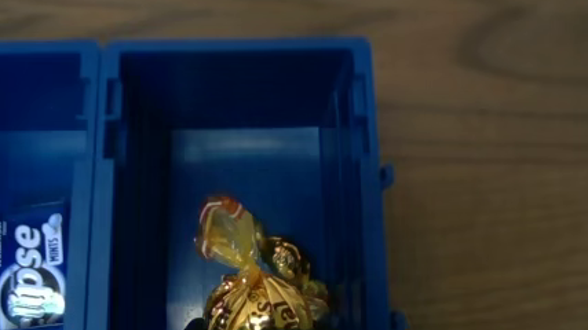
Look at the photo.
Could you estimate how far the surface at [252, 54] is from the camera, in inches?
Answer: 6.8
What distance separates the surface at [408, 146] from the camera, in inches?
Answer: 9.9
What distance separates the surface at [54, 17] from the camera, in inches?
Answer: 9.9
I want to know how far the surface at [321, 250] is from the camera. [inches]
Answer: 8.9
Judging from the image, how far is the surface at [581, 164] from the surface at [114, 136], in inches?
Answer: 9.6
